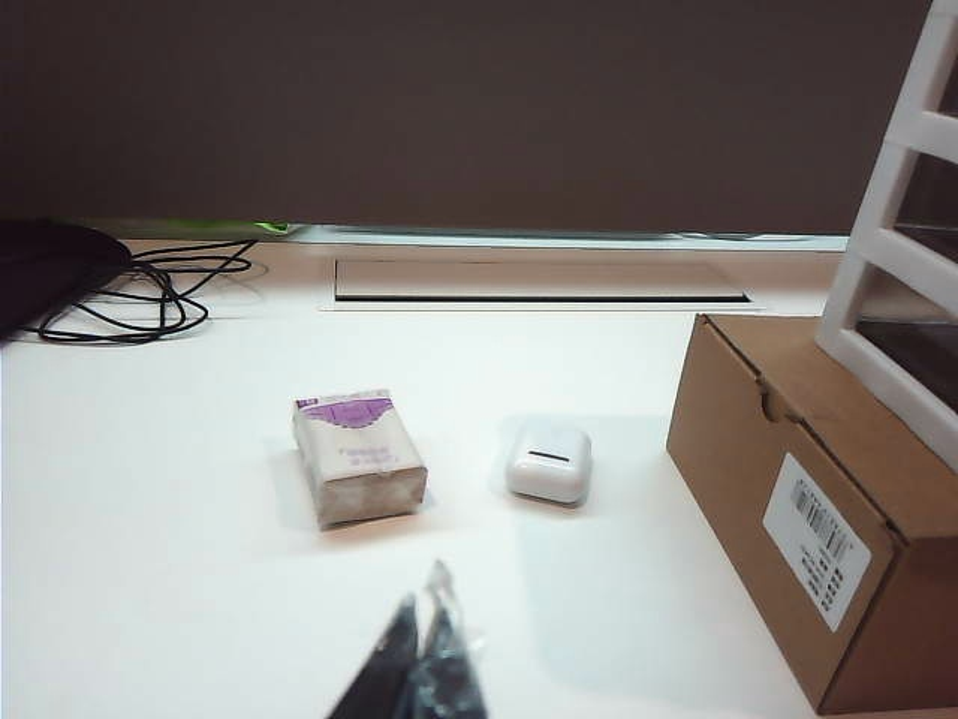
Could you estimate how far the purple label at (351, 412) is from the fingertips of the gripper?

273 mm

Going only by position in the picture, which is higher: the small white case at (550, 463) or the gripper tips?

the small white case at (550, 463)

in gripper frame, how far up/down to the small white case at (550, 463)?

133 mm down

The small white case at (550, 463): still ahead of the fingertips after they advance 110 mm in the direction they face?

yes

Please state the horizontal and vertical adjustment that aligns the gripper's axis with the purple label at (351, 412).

68 mm to the left, 119 mm down

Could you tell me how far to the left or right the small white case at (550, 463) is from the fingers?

37 mm to the right

